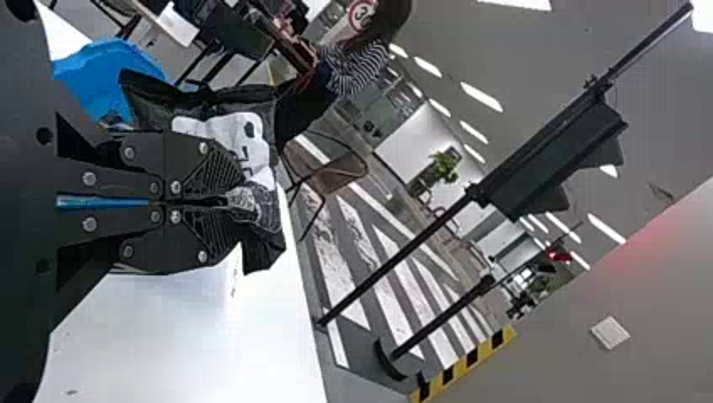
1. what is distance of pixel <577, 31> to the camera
Somewhere near 3.01 meters.
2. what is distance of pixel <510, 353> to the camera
Somewhere near 2.06 meters.
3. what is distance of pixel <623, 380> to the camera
Somewhere near 1.67 meters.
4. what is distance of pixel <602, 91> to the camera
Somewhere near 1.74 meters.
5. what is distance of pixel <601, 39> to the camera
Somewhere near 2.86 meters.
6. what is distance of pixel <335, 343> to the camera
Somewhere near 2.11 meters.
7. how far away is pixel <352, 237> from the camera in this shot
3.84 meters.
